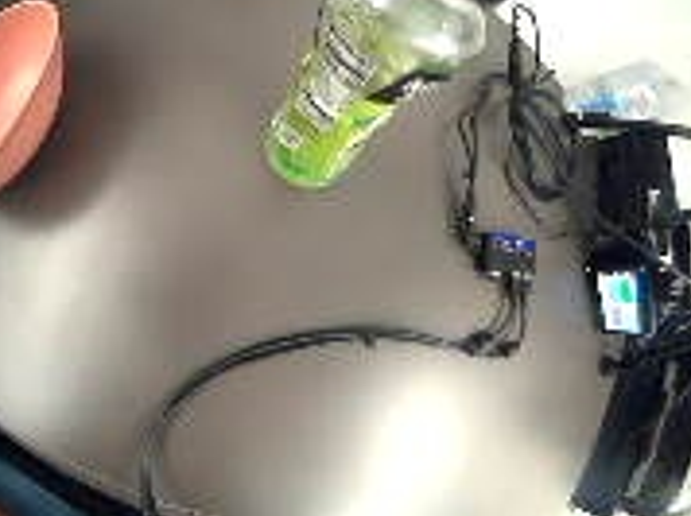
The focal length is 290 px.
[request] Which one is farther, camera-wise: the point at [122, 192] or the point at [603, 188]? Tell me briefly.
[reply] The point at [603, 188] is farther.
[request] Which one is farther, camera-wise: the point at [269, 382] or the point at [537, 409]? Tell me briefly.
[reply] The point at [537, 409] is farther.
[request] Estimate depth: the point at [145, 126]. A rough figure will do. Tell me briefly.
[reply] 20 cm, roughly.
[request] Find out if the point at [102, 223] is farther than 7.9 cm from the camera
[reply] yes
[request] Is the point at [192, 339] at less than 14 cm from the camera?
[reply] no
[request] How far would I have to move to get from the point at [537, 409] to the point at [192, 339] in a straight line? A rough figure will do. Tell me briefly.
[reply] It comes to 39 cm.
